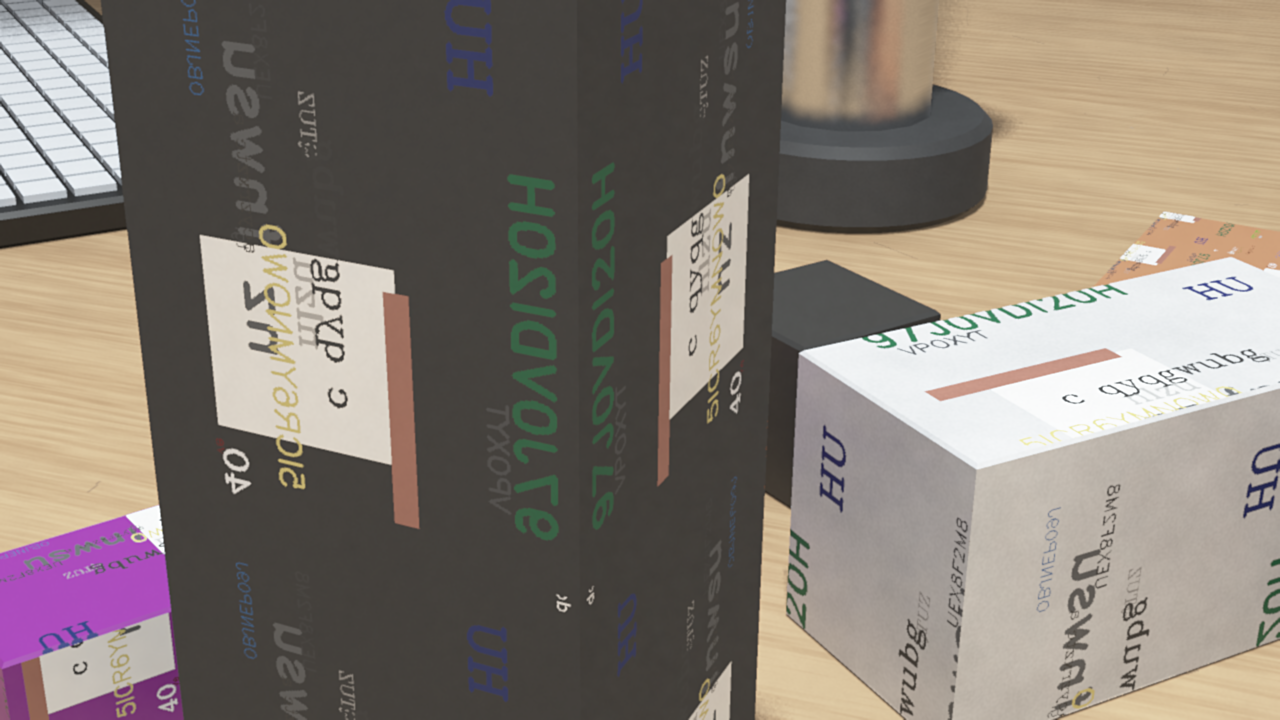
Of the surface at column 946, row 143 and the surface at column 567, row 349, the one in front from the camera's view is the surface at column 567, row 349.
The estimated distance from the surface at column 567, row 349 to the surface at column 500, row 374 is 1.2 centimeters.
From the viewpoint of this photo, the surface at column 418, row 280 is 23.5 centimeters away.
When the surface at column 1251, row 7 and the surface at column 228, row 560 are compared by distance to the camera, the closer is the surface at column 228, row 560.
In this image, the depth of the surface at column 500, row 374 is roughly 23.5 centimeters.
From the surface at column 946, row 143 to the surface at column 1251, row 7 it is 47.3 centimeters.
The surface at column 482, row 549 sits 24.7 centimeters from the camera.
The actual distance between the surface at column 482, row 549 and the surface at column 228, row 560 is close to 4.7 centimeters.
